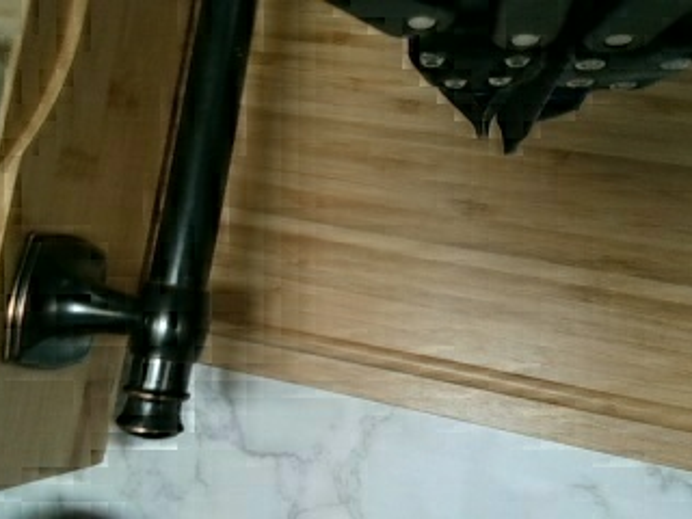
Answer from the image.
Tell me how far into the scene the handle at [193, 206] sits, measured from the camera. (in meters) 0.255 meters
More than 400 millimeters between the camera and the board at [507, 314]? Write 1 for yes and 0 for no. 0
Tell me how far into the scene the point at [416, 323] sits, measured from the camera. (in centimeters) 30.5 centimeters
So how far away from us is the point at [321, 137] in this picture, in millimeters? 323 millimeters
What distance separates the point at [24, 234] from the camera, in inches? 9.8 inches
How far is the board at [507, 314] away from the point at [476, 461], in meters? 0.070 meters
